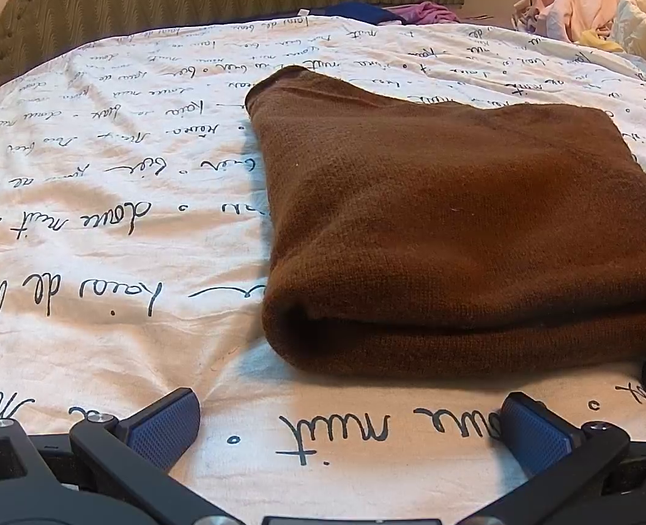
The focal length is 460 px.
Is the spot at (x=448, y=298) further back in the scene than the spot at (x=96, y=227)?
no
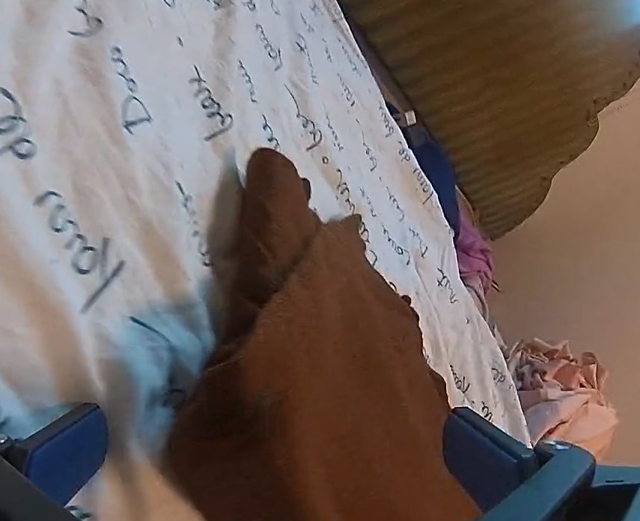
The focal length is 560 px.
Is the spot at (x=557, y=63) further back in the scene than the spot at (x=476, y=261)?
yes
